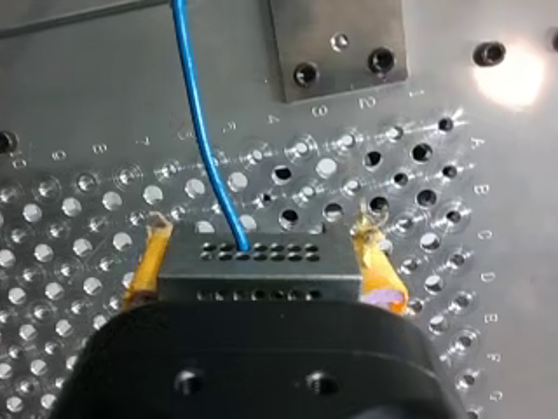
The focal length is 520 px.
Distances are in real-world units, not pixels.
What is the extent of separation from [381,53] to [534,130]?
2.84 inches

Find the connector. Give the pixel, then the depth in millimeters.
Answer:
[257,262], 115 millimeters

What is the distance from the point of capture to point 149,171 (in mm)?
238

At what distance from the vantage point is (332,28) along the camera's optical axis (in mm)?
213

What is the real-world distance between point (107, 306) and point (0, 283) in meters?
0.06

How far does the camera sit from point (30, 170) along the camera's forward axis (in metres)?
0.24

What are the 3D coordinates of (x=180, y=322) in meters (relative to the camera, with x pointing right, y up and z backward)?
(-0.016, -0.019, -0.085)

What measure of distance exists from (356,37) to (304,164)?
0.186 feet

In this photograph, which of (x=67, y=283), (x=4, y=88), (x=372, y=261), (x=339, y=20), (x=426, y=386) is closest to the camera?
(x=426, y=386)

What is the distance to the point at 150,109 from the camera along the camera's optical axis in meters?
0.23

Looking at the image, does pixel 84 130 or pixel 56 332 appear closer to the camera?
pixel 84 130

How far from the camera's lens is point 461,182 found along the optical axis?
0.752ft

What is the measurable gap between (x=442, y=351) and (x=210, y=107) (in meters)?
0.15

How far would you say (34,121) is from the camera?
9.27 inches

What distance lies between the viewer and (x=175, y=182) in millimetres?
238

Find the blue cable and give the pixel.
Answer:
[190,105]

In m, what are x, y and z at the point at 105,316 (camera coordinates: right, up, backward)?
(-0.087, -0.054, -0.257)

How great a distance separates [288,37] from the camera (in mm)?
216

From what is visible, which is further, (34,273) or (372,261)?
(34,273)
